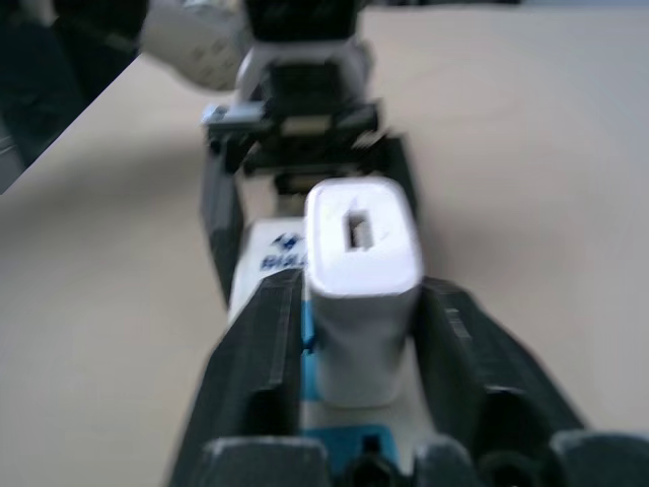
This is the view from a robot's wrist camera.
Operator: What's the minimum gripper opening that fits around the charger (m)?
Robot: Approx. 0.023m.
Operator: What's the real length of the charger, longest dimension (m)?
Robot: Approx. 0.061m.
Operator: Give me the range from the camera to the charger. Report lengths in m.
Robot: Approx. 0.089m.
